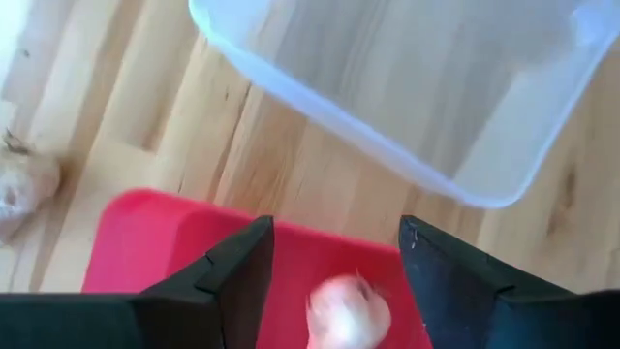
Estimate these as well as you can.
Prompt: At what distance from the camera does the surface at 83,15 appear? [centimeters]
Response: roughly 21.6 centimetres

Prompt: Less than 30 centimetres from the camera: is that where the white garlic bulb at 349,312 is?
Response: yes

Prompt: Depth reading at the surface at 279,174? [centimeters]
Response: roughly 21.0 centimetres

Prompt: i need the depth for the surface at 548,75
[centimeters]
Response: roughly 21.6 centimetres

